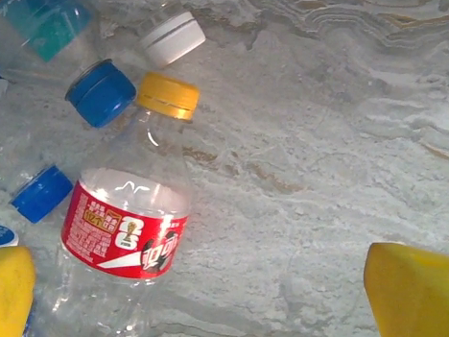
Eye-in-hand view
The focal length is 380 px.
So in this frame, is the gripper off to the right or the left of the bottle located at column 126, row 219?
right
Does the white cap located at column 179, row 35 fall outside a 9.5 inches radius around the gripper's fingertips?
no
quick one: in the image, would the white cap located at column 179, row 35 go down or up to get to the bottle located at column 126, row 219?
down
